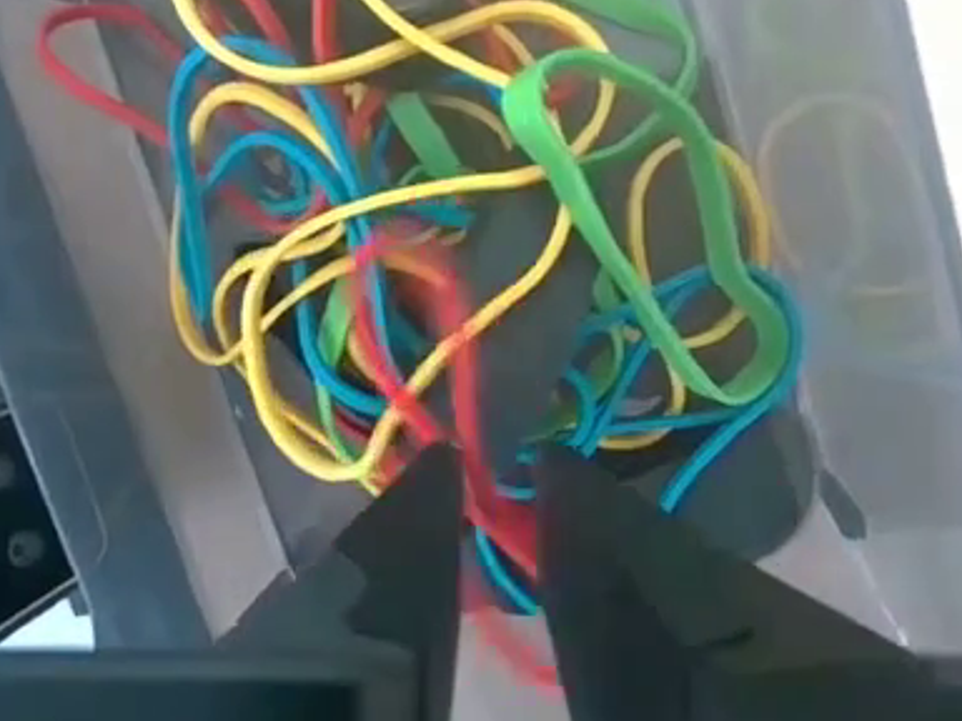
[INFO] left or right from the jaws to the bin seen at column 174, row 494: left
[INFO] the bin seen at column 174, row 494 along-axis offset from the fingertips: 82 mm
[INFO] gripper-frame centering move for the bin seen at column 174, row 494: 71 mm left; 54 mm down
